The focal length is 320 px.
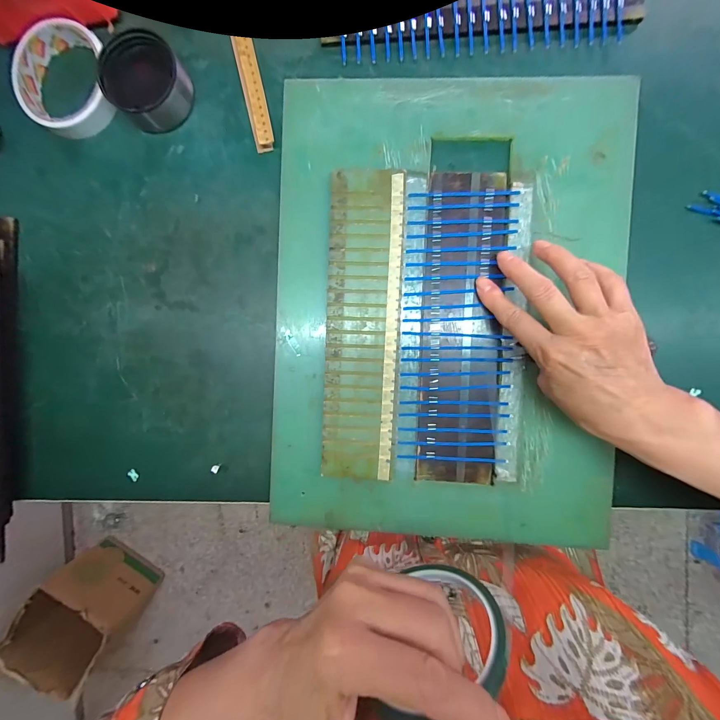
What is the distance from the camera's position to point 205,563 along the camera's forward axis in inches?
42.06

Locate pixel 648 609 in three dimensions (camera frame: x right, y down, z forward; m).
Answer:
(0.876, 0.757, 0.978)

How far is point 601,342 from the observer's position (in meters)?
0.221

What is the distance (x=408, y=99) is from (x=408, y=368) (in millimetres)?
232

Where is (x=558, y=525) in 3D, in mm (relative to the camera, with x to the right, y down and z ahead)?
(173, 145, 281)

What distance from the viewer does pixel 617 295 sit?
232mm

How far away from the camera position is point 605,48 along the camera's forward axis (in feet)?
0.871

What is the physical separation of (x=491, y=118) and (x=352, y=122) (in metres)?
0.118

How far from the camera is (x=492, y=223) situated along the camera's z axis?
0.277 metres

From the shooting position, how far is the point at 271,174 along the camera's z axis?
0.947 feet

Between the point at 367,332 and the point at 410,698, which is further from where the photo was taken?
the point at 367,332

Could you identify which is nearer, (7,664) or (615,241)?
(615,241)

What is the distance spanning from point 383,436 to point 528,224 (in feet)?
0.722

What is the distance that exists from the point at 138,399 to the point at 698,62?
1.838 ft

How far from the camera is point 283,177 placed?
0.288m

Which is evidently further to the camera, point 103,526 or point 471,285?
point 103,526

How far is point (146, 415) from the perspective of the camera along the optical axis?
30.6 centimetres

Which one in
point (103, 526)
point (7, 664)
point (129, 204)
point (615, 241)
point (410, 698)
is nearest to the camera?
point (410, 698)

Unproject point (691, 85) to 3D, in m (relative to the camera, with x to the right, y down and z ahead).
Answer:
(0.271, -0.224, 0.264)

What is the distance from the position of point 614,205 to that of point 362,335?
0.236 m

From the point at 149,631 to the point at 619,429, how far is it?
139.6 centimetres

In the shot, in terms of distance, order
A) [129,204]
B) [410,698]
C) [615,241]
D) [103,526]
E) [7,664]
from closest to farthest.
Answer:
[410,698] < [615,241] < [129,204] < [7,664] < [103,526]

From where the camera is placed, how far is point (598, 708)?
0.164m
